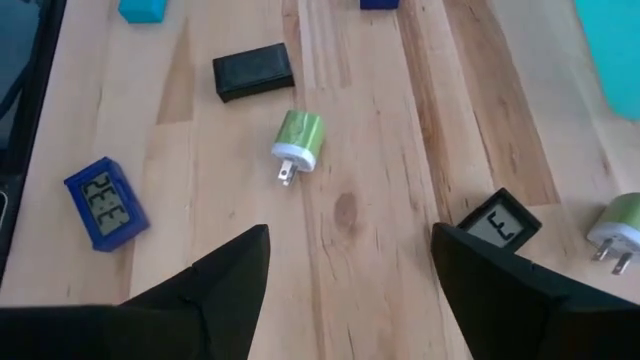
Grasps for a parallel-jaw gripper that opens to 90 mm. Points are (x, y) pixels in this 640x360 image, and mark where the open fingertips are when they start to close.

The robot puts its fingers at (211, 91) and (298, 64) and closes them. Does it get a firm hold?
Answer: Yes

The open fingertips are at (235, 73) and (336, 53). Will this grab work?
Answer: No

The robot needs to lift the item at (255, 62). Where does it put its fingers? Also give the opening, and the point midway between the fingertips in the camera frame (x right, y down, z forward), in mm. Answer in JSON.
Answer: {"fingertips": [[204, 85], [305, 66]], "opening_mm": 87, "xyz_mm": [-60, -88, 273]}

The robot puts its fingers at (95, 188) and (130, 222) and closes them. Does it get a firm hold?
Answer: No

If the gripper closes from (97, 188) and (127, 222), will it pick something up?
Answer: No

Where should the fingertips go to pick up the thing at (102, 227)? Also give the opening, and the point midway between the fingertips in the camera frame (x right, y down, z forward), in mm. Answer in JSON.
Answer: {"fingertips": [[76, 227], [146, 184]], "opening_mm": 58, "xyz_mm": [-161, 19, 241]}

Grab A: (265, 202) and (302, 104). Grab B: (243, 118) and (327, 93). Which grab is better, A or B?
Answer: A

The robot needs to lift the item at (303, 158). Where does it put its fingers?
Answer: [[266, 147], [333, 162]]

